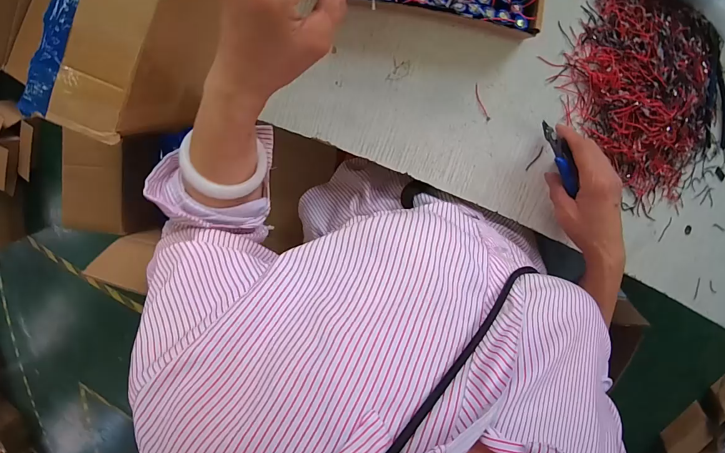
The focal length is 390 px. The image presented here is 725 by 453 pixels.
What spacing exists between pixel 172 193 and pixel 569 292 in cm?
34.1

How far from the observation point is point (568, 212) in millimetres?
328

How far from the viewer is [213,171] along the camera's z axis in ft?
0.887

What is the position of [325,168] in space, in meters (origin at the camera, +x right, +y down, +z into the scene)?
(-0.064, -0.101, 0.666)

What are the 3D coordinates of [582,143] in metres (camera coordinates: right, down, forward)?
(0.210, -0.072, 0.315)

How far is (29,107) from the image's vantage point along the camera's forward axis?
24.4 cm

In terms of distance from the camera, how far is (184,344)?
0.198 metres

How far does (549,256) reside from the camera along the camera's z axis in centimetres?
50.5

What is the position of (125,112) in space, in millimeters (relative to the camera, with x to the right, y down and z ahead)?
(-200, -97, 274)

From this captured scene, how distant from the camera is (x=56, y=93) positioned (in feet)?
0.806

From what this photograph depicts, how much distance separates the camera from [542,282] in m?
0.272

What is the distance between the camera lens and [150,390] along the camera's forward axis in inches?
6.99

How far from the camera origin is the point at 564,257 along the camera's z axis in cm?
50.6
